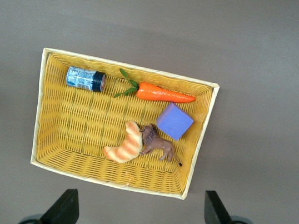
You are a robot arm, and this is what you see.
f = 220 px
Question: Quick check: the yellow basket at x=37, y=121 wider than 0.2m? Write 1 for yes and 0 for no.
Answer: 1

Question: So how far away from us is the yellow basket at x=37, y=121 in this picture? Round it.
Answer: 50cm

